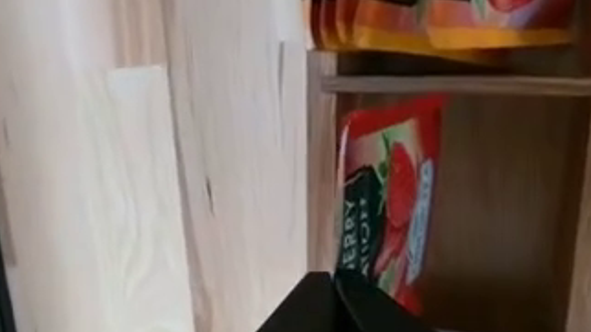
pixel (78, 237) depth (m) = 0.255
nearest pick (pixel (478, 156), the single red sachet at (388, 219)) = single red sachet at (388, 219)
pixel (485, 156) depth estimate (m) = 0.181
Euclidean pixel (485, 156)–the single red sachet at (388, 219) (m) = 0.047
